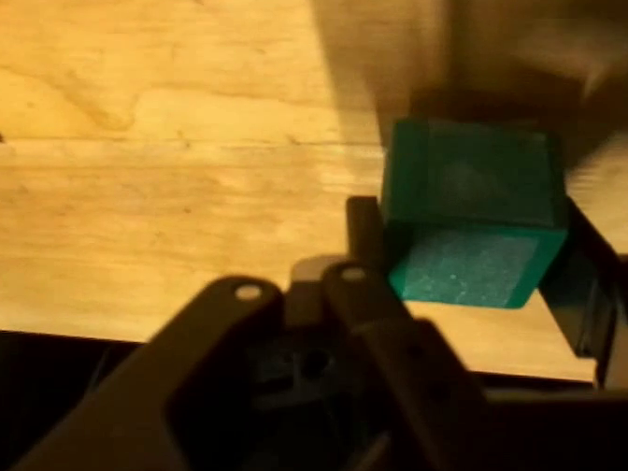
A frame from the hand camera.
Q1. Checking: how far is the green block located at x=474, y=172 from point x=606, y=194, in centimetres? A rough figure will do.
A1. 6 centimetres

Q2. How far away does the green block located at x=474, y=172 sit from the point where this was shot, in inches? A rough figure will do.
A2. 6 inches

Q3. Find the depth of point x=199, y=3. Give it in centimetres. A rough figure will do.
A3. 16 centimetres

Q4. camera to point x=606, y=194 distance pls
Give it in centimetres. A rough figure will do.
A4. 19 centimetres

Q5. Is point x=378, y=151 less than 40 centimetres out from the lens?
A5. yep

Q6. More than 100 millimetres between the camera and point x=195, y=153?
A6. yep

